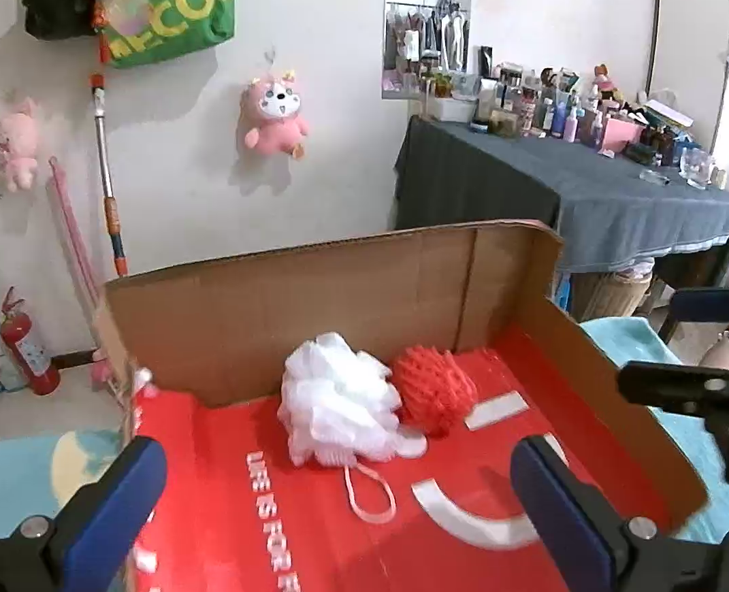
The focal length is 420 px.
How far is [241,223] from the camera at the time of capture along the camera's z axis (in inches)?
48.37

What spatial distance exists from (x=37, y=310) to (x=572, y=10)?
7.158 feet

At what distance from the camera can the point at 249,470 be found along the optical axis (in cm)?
28.1

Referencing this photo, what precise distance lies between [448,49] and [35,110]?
121.1 centimetres

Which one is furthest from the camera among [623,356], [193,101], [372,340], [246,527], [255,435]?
[193,101]

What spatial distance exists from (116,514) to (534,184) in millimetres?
855

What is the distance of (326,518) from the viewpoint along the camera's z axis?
253 millimetres

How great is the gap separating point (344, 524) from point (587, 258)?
813mm

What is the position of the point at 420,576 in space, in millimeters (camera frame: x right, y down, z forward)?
(39, 176, 220)

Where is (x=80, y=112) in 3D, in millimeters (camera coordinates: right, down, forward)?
(-747, -508, 852)

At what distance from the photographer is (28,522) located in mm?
54

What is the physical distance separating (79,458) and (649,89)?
7.138 ft

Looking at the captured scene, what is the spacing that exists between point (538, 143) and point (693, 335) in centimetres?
130.0

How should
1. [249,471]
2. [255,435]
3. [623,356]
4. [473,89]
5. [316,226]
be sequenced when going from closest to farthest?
[249,471] < [255,435] < [623,356] < [473,89] < [316,226]

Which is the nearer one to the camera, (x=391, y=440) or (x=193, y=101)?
(x=391, y=440)

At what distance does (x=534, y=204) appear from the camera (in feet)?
2.581

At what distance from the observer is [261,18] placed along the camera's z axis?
2.986 ft

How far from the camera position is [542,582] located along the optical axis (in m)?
0.213

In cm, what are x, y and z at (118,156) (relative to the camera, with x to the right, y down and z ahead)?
(-67.4, -39.9, 97.4)

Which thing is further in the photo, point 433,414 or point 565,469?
point 433,414

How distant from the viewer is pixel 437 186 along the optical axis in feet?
3.707

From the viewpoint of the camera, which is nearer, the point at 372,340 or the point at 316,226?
the point at 372,340

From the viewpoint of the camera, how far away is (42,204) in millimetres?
937
